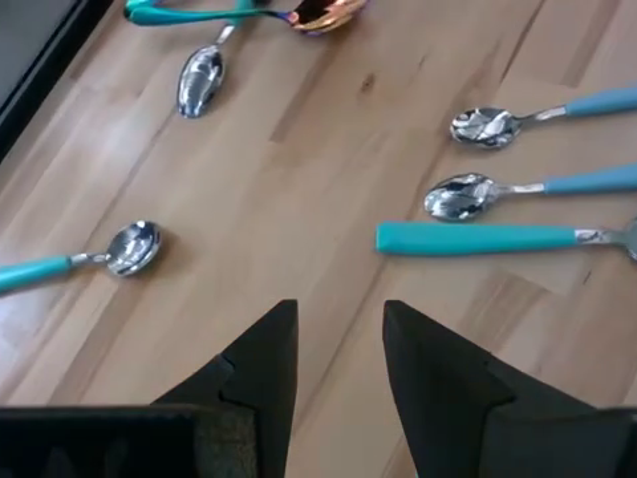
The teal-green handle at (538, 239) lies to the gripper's right.
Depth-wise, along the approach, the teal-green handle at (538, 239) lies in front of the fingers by 13.3 centimetres.
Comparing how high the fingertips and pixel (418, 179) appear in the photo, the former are lower.
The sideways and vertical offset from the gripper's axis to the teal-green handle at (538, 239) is 12.3 centimetres right and 2.6 centimetres down.
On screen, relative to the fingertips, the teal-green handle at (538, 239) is higher.
